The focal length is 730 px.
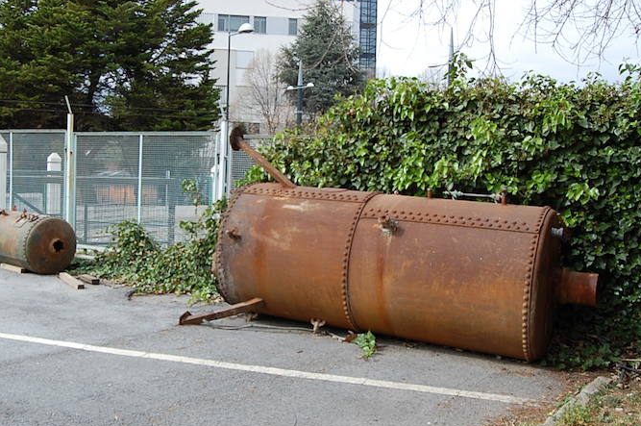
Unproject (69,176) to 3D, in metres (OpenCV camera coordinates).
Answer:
(-4.65, -0.67, 13.26)

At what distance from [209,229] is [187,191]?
4.74 ft

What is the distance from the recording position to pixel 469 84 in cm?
775

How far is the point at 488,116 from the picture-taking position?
295 inches

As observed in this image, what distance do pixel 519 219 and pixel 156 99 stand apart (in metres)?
28.7

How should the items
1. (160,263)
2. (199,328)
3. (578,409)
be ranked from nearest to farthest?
1. (578,409)
2. (199,328)
3. (160,263)

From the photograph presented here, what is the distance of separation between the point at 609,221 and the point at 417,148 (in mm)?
2005

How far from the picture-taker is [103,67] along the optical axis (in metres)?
32.2

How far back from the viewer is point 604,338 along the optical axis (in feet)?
22.5

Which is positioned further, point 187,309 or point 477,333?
point 187,309

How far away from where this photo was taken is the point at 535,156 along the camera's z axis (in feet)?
23.3

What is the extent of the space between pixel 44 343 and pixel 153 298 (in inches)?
101

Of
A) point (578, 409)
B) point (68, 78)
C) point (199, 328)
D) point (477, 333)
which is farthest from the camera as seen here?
point (68, 78)

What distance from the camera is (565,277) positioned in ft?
21.0

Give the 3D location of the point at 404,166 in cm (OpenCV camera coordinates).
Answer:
(88, -49, 778)

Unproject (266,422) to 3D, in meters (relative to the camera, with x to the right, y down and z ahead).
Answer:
(-0.36, 1.38, 4.84)

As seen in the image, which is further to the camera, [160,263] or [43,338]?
[160,263]

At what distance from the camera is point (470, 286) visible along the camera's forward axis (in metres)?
6.21

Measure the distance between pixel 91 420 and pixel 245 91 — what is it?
1573 inches

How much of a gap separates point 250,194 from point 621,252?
3.64m

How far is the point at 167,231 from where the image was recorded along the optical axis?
11767mm

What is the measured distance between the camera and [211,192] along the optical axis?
1161cm

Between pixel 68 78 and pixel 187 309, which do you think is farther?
pixel 68 78
